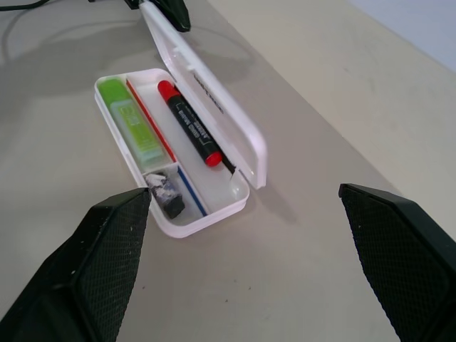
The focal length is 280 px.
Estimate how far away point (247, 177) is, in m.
0.235
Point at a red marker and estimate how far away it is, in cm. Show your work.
Pixel: (206, 146)
Edges: (182, 127), (197, 117)
Apparent size = sqrt((197 - 182)^2 + (127 - 117)^2) = 18 px
Physical size: about 1.7 cm
Depth = focal length * physical size / apparent size = 280 * 1.7 / 18 = 26.4 cm
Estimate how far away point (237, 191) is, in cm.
25.1
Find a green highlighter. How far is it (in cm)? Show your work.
Pixel: (144, 146)
Edges: (118, 127), (141, 114)
Apparent size = sqrt((141 - 118)^2 + (127 - 114)^2) = 26 px
Physical size: about 2.4 cm
Depth = focal length * physical size / apparent size = 280 * 2.4 / 26 = 25.8 cm
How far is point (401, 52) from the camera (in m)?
0.496
